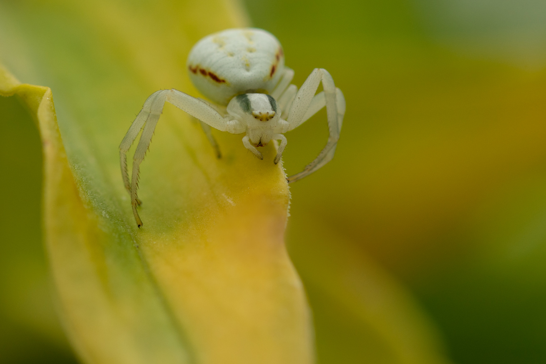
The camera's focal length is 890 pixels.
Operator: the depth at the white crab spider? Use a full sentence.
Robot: From the lens, the white crab spider is about 61 millimetres away.
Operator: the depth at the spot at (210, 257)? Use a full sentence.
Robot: From the lens, the spot at (210, 257) is about 46 millimetres away.
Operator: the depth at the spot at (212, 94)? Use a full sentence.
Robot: From the lens, the spot at (212, 94) is about 63 millimetres away.
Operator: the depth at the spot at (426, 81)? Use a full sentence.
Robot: From the lens, the spot at (426, 81) is about 68 millimetres away.
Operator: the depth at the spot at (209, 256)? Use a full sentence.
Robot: From the lens, the spot at (209, 256) is about 46 millimetres away.
